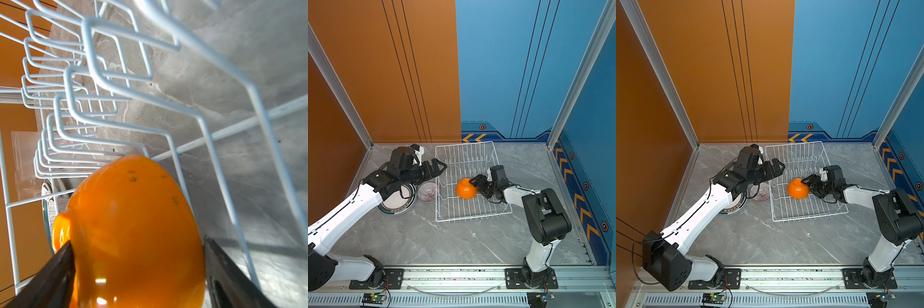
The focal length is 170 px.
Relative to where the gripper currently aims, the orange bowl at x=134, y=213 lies 0 centimetres left and 2 centimetres up.
